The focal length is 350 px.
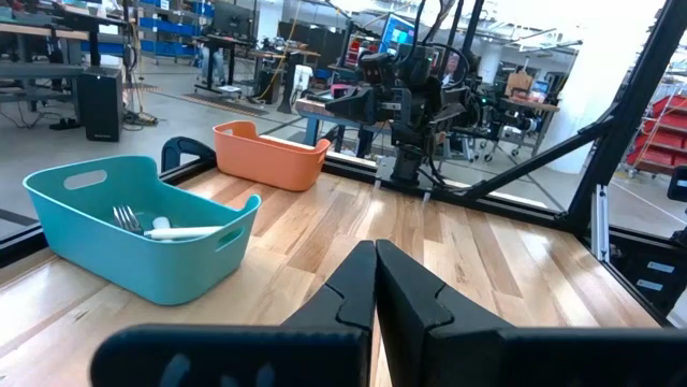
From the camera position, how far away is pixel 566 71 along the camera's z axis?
423.3 centimetres

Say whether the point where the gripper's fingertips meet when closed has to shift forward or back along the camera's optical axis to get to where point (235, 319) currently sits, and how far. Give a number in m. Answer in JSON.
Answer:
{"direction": "forward", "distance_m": 0.215}

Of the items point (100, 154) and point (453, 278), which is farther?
point (100, 154)

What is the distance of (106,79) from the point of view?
300.5cm

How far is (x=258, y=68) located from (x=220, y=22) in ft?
2.567

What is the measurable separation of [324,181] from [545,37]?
4.679 metres

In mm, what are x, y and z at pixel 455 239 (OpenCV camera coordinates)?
(184, 71, 581)

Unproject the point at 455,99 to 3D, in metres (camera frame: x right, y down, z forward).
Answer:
(0.244, -0.216, 0.771)

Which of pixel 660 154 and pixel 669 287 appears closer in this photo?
pixel 669 287

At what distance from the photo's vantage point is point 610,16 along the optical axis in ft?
12.900

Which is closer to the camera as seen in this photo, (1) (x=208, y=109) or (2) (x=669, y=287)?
(2) (x=669, y=287)

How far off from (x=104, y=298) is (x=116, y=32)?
15.120 ft

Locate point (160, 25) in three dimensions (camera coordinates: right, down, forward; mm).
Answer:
(-2519, -2326, 4677)

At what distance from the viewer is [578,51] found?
411.5 cm

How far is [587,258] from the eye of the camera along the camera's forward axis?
2.000 ft

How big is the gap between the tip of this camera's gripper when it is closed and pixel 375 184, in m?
0.642

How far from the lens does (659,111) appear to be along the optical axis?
14.358ft

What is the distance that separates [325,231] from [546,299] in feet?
1.040

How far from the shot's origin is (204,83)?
523.3 cm

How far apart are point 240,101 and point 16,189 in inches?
136.36

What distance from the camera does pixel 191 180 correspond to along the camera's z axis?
597 millimetres

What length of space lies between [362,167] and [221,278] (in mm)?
498

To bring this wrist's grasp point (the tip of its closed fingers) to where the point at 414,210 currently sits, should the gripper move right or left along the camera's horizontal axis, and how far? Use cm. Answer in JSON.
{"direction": "right", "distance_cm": 12.3}

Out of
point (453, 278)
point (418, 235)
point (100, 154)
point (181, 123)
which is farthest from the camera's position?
point (181, 123)

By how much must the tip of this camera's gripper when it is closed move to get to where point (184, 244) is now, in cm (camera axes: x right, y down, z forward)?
(-14.8, 2.2, 18.5)

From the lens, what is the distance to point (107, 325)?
0.951ft

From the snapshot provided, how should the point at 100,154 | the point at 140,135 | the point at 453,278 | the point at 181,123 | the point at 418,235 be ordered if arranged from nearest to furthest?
the point at 453,278 < the point at 418,235 < the point at 100,154 < the point at 140,135 < the point at 181,123
